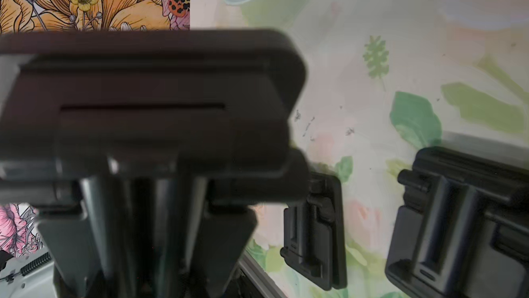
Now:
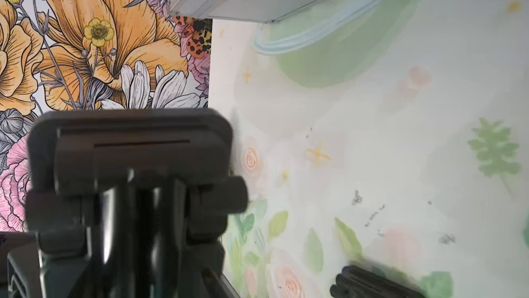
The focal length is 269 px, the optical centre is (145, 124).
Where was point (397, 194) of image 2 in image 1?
[322, 105]
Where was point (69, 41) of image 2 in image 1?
[57, 7]
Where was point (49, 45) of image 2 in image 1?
[39, 12]
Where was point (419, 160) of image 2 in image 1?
[335, 76]
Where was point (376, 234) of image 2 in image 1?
[309, 140]
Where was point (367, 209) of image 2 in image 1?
[304, 123]
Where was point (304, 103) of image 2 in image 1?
hidden
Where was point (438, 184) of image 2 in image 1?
[346, 92]
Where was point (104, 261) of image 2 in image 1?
moved
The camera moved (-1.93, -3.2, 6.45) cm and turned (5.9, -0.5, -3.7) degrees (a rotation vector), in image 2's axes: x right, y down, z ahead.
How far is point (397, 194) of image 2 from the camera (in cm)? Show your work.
Same point in image 1: (322, 105)
Lens distortion: small, but non-square pixels can throw off triangulation
Depth by eye ≈ 23.1 cm
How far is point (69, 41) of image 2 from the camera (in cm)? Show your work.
Same point in image 1: (57, 7)
Lens distortion: small, but non-square pixels can throw off triangulation
Depth by eye ≈ 59.7 cm
